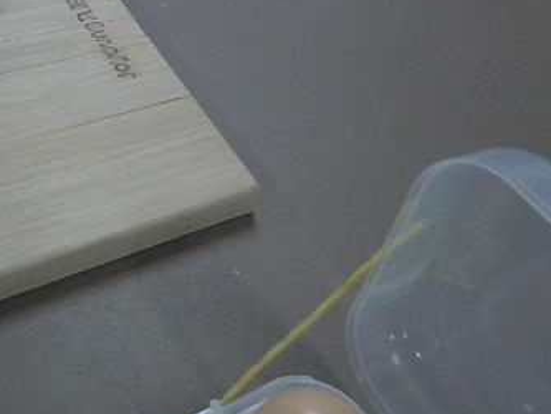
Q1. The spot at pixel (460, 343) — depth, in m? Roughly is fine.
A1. 0.24

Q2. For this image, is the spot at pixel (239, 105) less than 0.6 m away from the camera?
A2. Yep

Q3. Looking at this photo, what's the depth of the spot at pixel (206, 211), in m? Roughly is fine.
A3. 0.32

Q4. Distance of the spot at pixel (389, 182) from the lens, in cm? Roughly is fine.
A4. 38

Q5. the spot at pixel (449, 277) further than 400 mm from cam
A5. Nope

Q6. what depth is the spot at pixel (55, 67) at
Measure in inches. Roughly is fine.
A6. 14

